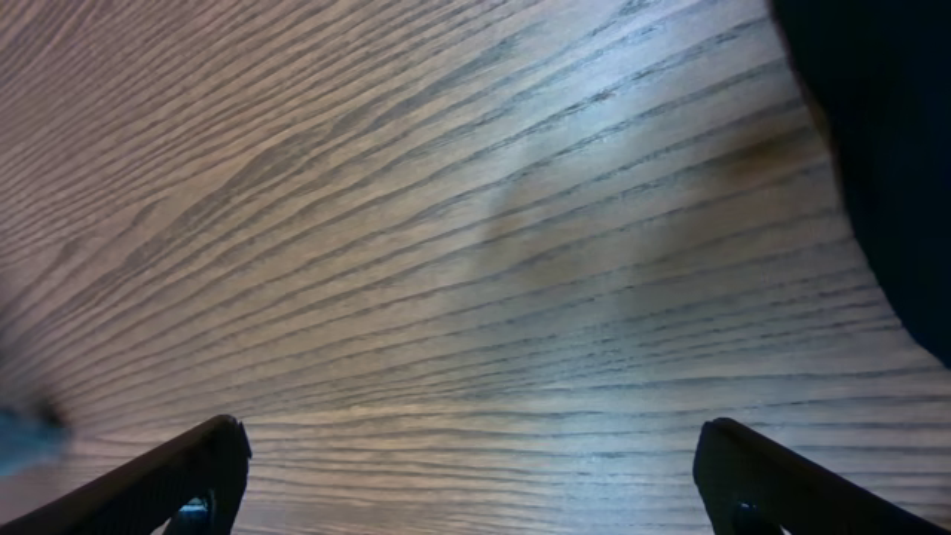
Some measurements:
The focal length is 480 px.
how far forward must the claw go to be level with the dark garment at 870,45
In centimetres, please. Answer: approx. 4.9 cm
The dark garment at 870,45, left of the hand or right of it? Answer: right
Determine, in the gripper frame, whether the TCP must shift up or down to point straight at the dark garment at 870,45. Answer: up
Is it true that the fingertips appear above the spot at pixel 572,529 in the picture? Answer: yes
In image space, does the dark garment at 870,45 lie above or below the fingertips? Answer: above
